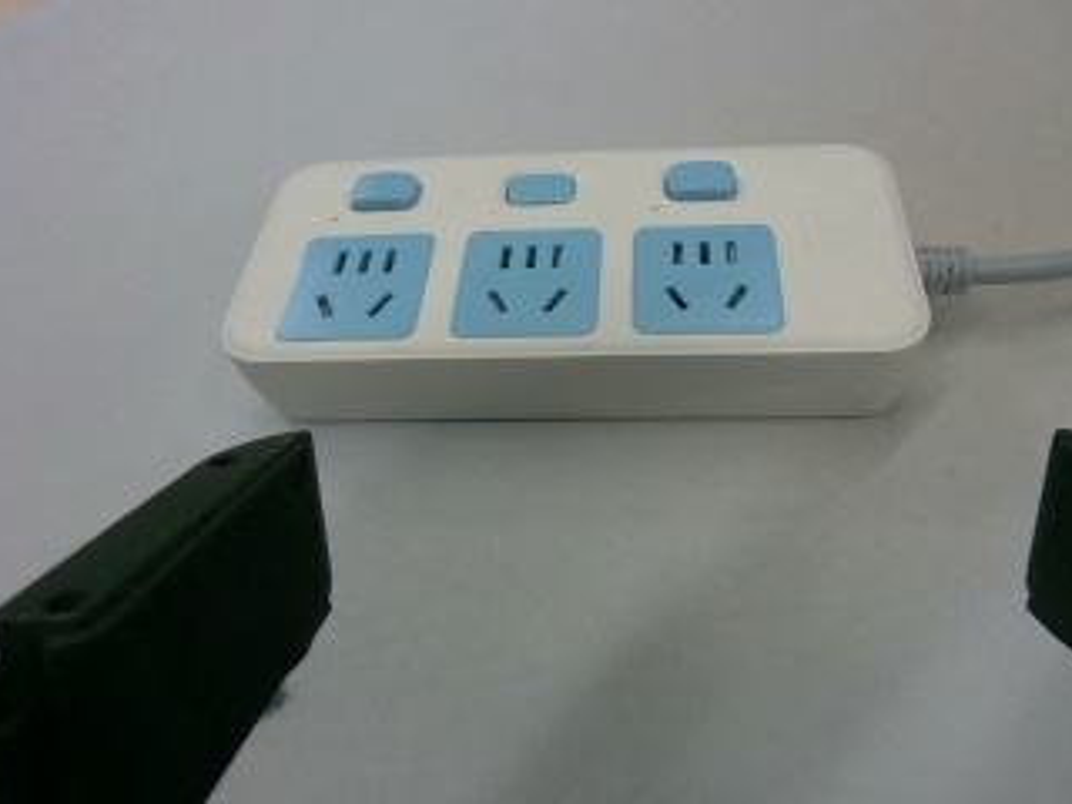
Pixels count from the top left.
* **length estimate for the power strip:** 167 mm.
